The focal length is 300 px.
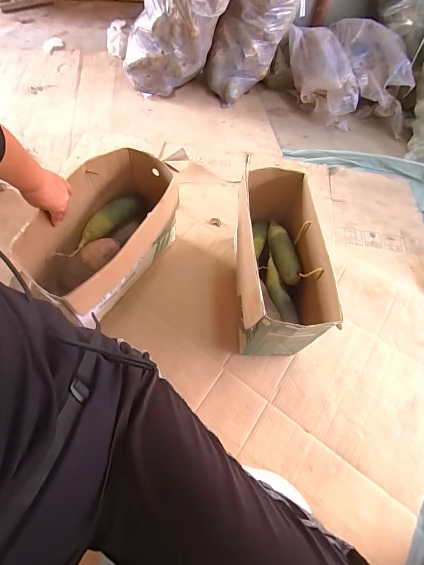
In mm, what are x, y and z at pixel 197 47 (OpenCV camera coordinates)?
(-59, -913, 1073)

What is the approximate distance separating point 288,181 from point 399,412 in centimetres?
60.2

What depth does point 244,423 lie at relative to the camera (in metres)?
0.684

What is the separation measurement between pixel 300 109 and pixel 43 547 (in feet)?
4.962

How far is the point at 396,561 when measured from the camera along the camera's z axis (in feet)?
1.975

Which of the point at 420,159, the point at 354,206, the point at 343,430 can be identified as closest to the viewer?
the point at 343,430

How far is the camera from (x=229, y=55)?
3.761 ft

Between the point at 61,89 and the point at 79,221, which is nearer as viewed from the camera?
the point at 79,221

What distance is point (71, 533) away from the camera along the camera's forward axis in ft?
0.971

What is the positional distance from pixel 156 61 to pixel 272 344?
1166mm

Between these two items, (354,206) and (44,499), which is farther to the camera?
(354,206)

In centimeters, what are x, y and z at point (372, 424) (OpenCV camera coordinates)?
(36.5, 32.0, 70.3)

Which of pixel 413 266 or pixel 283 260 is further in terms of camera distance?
pixel 413 266

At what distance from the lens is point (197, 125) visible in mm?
1203

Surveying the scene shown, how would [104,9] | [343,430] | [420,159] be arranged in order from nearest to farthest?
1. [343,430]
2. [420,159]
3. [104,9]

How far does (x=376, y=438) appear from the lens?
27.21 inches

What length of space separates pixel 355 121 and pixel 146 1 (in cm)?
97.2

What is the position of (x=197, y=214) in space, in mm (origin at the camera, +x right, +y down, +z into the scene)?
(-48, -219, 927)

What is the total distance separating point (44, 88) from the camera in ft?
4.143

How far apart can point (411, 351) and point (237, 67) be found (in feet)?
4.014

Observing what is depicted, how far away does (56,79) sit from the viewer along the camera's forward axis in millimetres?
1328

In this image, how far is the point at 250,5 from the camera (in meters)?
1.018

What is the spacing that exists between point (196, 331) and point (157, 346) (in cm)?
10.3
